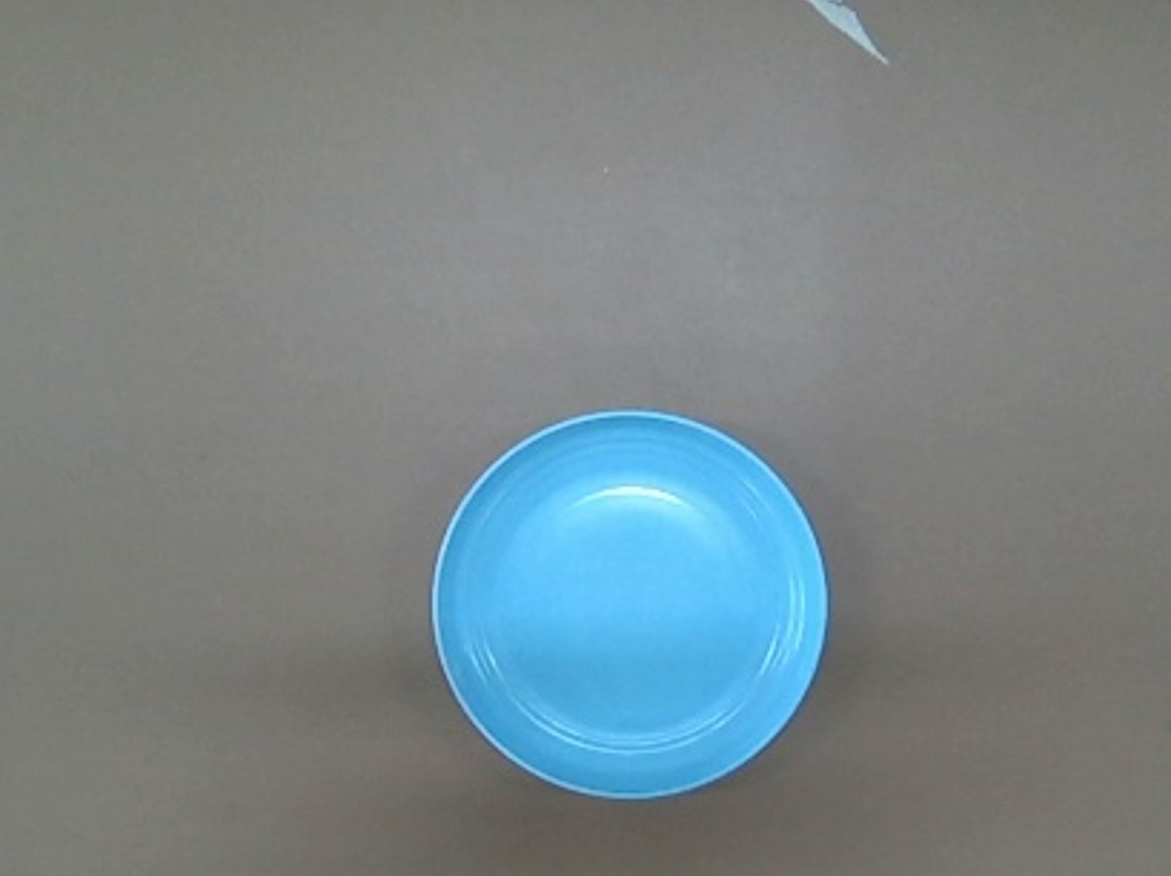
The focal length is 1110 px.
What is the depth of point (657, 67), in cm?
54.3
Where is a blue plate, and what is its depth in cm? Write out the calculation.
Position in the image: (631, 576)
Opposite edges: (433, 605), (825, 605)
Apparent size = 825 - 433 = 392 px
Physical size ≈ 19.7 cm
Distance = focal length × physical size / apparent size = 1110 × 19.7 / 392 = 55.8 cm
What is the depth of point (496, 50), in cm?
54.2
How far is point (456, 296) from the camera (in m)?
0.560
